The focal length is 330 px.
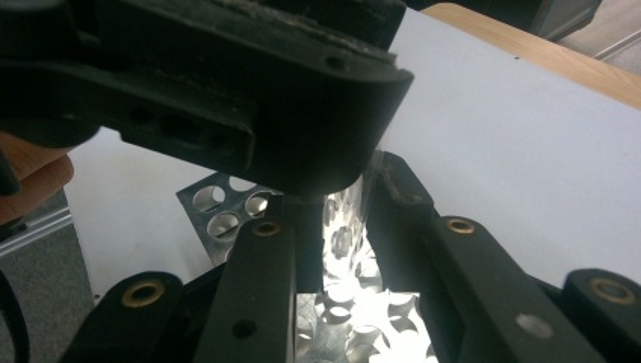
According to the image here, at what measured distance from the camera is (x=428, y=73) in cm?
38.2

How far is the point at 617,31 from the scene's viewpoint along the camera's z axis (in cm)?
171.9

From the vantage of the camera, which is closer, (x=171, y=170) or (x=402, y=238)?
(x=402, y=238)

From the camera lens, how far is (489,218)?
255 millimetres

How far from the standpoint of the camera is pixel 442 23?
1.494ft

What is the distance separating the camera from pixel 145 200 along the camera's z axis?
0.928 feet

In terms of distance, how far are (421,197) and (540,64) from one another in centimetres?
43.7

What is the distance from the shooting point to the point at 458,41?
0.423m

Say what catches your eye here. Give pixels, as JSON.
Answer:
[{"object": "tube", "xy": [343, 227]}]

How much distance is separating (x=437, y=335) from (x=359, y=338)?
0.064 meters

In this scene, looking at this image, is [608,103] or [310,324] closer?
[310,324]

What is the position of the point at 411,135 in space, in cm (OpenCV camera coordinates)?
(9.0, -4.6, 31.8)

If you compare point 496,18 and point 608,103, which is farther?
point 496,18

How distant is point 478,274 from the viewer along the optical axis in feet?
0.219

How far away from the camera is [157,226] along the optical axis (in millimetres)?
266

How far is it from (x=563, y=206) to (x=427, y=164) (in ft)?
0.358

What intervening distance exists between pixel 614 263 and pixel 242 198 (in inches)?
10.09

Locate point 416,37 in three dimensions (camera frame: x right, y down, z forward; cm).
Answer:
(13.0, -19.4, 43.6)
